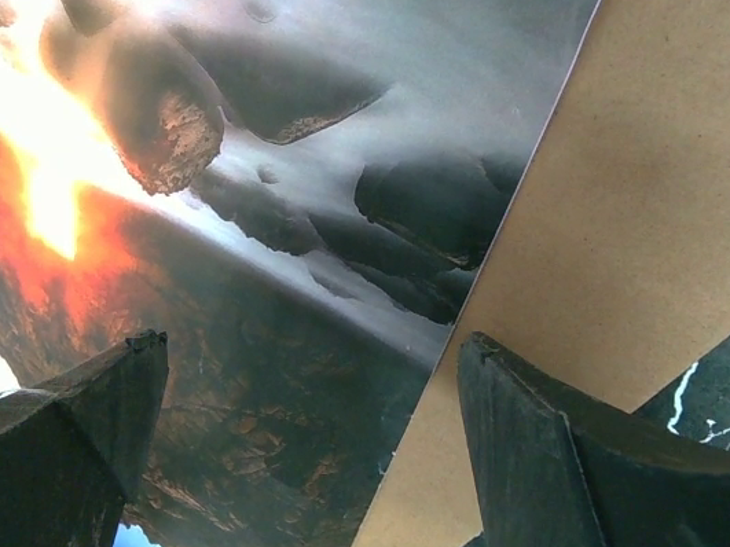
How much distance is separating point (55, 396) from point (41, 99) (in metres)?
0.14

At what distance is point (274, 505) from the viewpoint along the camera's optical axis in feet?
0.68

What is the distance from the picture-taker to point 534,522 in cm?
9.5

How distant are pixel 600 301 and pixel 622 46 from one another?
0.178 feet

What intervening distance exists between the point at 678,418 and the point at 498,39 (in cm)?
9.4

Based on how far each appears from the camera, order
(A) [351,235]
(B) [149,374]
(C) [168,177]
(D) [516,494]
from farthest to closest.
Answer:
(C) [168,177]
(A) [351,235]
(B) [149,374]
(D) [516,494]

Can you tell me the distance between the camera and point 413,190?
0.15 metres

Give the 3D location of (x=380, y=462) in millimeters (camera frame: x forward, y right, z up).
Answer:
(181, 4, -57)

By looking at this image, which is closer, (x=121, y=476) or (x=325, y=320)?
(x=121, y=476)

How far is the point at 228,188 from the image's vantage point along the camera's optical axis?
17.3 centimetres

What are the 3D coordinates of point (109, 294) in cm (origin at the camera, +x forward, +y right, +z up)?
(21.3, -9.3, -0.8)

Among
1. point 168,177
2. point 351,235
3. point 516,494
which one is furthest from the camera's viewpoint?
point 168,177

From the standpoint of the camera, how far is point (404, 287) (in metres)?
0.16

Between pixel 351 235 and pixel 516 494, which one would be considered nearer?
pixel 516 494

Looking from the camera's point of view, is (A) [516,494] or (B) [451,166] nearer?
(A) [516,494]

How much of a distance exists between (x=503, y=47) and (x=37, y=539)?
124 millimetres

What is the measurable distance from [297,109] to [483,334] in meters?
0.07

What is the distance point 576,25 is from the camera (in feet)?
0.40

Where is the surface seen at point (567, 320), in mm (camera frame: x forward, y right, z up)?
(141, 47, -11)

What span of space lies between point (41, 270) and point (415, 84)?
170mm

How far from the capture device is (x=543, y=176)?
0.436ft

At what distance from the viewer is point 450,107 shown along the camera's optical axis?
137mm

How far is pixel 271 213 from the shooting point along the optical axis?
16.9 cm
